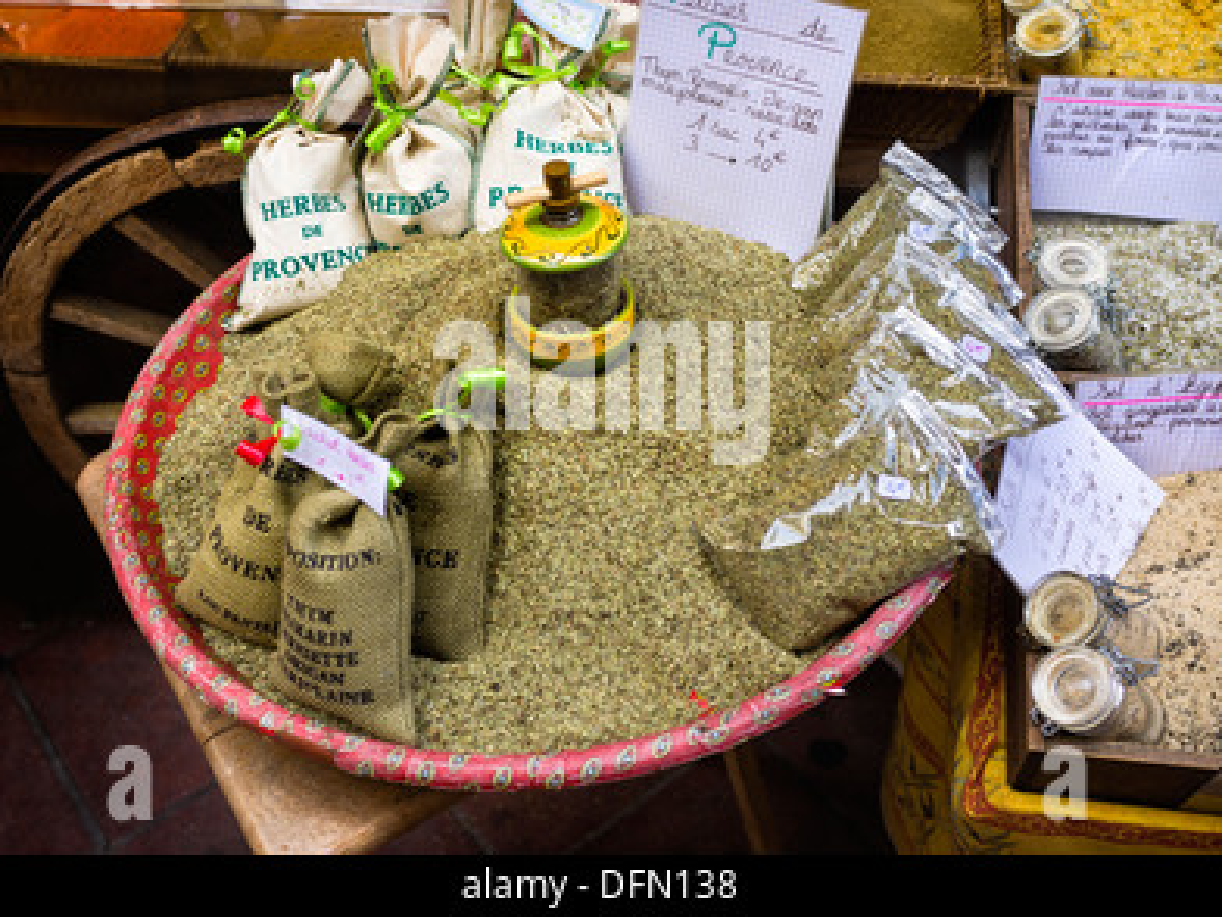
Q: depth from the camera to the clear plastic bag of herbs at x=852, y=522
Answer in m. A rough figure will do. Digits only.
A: 0.97
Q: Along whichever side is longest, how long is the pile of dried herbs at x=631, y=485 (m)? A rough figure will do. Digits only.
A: 0.52
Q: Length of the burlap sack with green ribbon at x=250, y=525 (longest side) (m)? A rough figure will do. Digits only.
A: 0.17
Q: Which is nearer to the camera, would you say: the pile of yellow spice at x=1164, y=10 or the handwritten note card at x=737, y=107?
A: handwritten note card
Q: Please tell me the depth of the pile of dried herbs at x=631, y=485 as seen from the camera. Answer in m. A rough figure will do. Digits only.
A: 1.03
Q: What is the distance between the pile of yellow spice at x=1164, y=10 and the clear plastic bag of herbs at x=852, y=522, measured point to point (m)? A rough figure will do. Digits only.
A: 0.68
